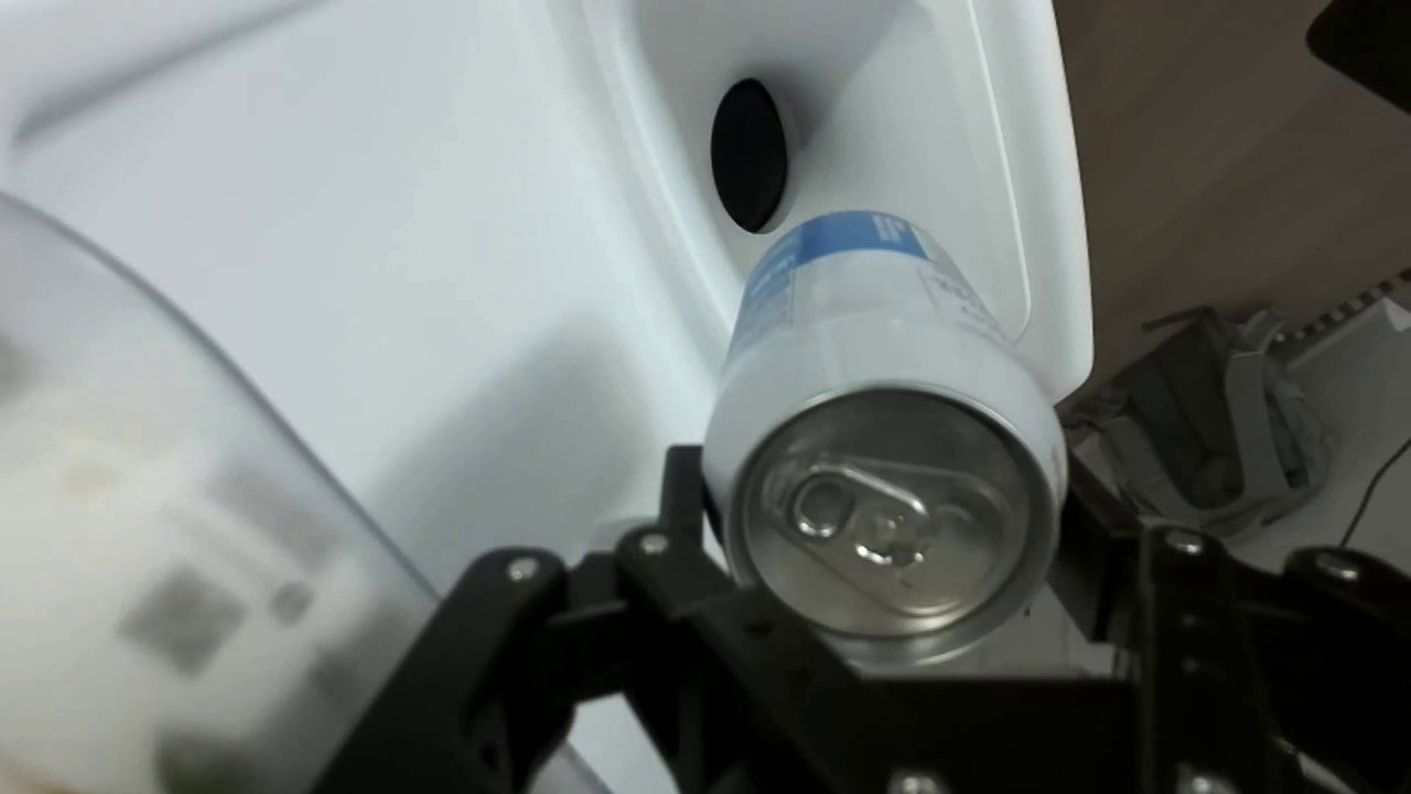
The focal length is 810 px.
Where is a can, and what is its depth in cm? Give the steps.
Location: (884, 459)
Opposite edges: (723, 544), (1013, 349)
Apparent size = √((1013 − 723)² + (544 − 349)²) = 349 px
Actual size ≈ 6.4 cm
Depth = focal length × actual size ÷ apparent size = 810 × 6.4 ÷ 349 = 14.9 cm
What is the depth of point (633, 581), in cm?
11.3
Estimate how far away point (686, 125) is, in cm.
31.2
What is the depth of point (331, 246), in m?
0.214
